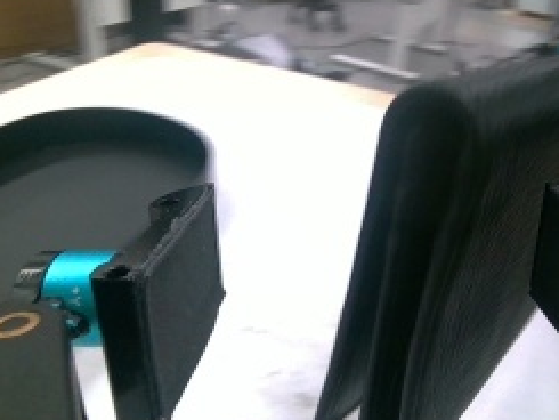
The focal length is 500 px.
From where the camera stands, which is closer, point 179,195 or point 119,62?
point 179,195

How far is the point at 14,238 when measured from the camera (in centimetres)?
31.3

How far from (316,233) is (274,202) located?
1.83 inches

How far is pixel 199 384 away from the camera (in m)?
0.234

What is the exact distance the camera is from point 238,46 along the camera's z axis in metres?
2.036

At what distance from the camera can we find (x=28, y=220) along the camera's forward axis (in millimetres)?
329

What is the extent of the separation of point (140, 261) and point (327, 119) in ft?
1.452

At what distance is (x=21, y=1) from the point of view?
226.6cm

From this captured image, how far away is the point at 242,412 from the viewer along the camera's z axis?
0.730 feet

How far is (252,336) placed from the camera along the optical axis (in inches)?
10.23

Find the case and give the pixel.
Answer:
(489,236)

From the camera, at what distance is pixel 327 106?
0.535 m

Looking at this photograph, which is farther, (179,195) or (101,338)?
(179,195)

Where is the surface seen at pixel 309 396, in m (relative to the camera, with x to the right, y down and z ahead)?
(0.014, 0.087, 0.230)

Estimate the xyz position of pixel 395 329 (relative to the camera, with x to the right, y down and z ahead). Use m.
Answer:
(0.023, 0.024, 0.097)

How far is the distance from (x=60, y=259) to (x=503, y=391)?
0.741 ft

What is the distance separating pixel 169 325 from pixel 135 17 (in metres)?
1.401

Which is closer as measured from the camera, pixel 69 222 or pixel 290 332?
pixel 290 332
